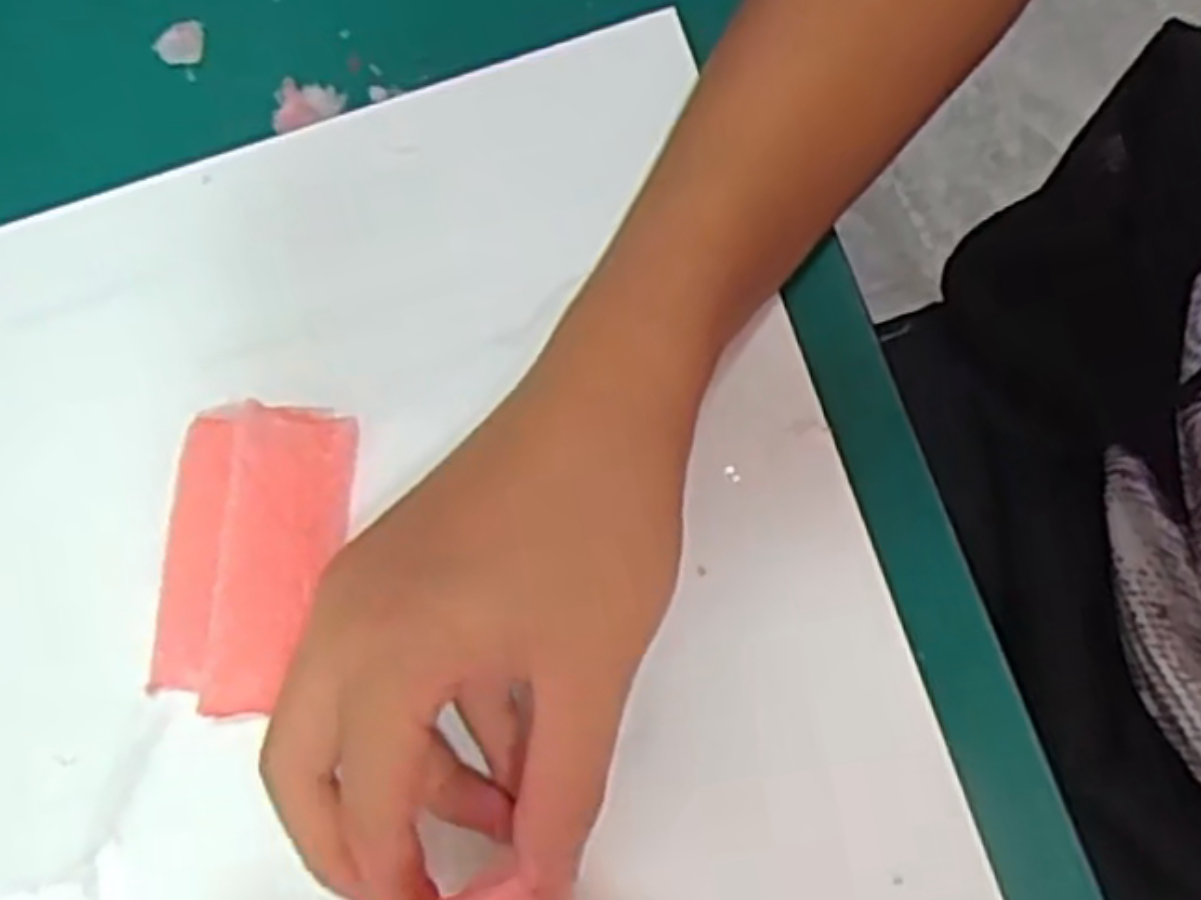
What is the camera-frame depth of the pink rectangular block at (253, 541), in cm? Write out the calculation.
Edges: (276, 406), (229, 718)
Physical size across the line of sight ≈ 8.7 cm
Apparent size = √((276 - 229)² + (718 - 406)²) = 316 px
Focal length ≈ 1230 px
Depth = focal length · physical size / apparent size = 1230 · 8.7 / 316 = 33.9 cm
